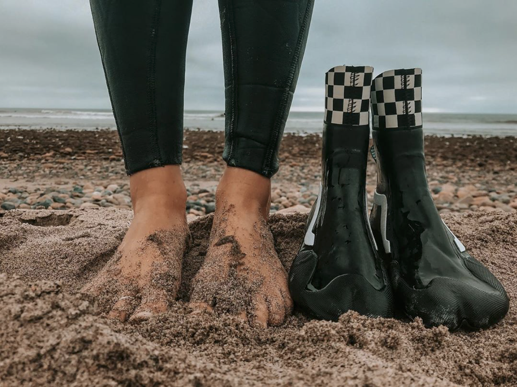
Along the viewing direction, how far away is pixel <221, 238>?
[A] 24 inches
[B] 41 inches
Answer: A
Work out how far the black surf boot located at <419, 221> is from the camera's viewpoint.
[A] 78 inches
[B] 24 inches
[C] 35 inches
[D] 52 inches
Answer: B
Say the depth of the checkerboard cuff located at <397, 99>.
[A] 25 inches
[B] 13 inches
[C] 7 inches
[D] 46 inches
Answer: A
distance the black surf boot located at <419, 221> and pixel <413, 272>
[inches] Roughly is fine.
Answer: 2 inches
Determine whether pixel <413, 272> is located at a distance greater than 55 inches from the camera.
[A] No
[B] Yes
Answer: A
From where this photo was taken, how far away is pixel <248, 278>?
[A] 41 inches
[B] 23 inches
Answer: B
